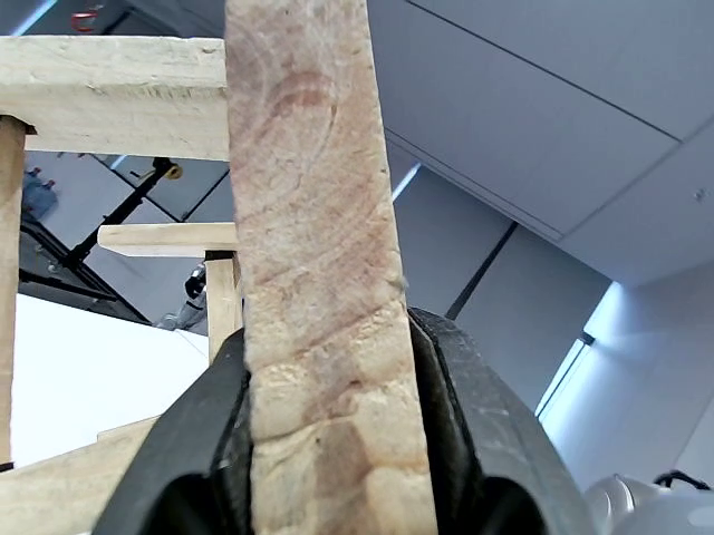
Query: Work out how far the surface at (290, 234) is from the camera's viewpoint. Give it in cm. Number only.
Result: 6.8
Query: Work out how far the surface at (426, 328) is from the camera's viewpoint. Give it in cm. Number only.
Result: 7.5
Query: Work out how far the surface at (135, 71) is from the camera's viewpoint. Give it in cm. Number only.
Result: 10.3
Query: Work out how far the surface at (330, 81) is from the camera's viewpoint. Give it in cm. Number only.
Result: 7.4
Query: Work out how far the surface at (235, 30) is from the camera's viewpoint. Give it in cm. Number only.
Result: 7.7
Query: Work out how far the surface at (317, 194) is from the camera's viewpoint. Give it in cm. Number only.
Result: 6.9
